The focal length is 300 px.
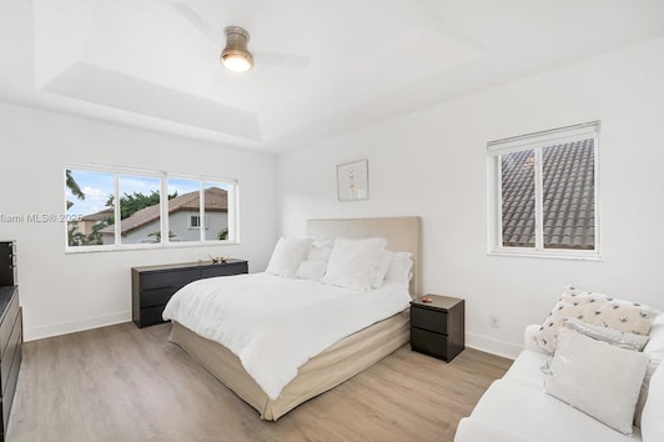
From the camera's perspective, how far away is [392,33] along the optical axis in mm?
2339

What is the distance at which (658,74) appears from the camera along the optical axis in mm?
2114

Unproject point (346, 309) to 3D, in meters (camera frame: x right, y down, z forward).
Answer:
(0.11, 0.72, 2.46)

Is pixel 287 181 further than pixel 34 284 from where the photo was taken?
Yes

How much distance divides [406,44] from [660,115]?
1.82 meters

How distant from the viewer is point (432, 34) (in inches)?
91.9

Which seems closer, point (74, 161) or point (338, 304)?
point (338, 304)

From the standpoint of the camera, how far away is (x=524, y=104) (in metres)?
2.67

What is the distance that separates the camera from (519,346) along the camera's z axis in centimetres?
272

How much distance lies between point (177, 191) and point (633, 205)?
4.89 metres

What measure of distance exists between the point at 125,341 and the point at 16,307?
96cm

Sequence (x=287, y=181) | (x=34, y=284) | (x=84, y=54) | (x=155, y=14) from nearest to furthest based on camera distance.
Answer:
1. (x=155, y=14)
2. (x=84, y=54)
3. (x=34, y=284)
4. (x=287, y=181)

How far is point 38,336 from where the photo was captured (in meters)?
3.11

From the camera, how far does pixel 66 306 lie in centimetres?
330

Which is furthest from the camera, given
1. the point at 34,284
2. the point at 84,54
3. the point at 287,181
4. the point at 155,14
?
the point at 287,181

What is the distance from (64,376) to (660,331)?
157 inches

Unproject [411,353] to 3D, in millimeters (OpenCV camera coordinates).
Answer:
(739, 1251, 2855)

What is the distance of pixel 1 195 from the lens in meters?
2.96

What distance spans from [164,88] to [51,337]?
300 cm

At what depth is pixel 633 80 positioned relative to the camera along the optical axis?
2.20 metres

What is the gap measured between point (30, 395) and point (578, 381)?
345 centimetres

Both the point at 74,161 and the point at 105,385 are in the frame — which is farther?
the point at 74,161

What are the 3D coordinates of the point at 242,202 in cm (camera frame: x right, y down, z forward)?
(-150, -31, 492)
